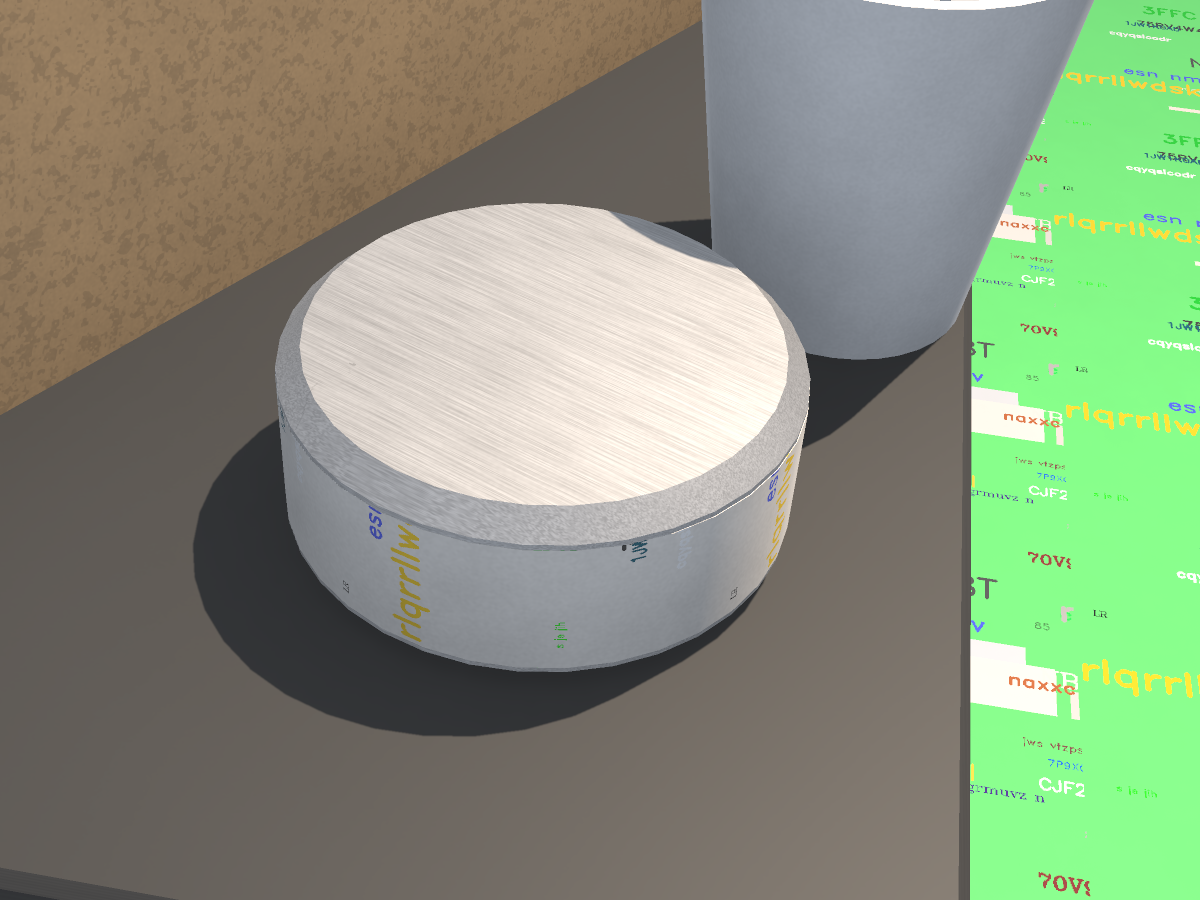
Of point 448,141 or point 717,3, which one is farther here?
point 448,141

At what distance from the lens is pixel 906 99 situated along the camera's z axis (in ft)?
0.922

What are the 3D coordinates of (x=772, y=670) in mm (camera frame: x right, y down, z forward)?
(27, 35, 267)

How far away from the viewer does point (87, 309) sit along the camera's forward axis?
307 mm

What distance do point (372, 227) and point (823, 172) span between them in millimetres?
102

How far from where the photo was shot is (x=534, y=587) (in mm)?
247

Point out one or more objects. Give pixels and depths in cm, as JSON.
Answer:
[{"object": "can", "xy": [540, 435], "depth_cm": 25.3}]

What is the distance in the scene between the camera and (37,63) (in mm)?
273

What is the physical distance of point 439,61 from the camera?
1.160 feet

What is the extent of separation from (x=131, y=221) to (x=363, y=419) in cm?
8.0

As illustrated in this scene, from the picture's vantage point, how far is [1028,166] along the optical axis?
1.793m

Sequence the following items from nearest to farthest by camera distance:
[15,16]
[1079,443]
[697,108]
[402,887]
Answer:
[402,887] → [15,16] → [697,108] → [1079,443]

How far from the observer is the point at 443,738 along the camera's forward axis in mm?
254

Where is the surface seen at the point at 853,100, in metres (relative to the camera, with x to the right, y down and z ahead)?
(0.042, -0.058, 0.283)

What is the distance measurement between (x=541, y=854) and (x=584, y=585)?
38 mm

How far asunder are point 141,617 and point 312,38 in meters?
0.117

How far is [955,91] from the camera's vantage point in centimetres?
28.0

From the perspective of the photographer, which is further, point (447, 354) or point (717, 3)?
point (717, 3)
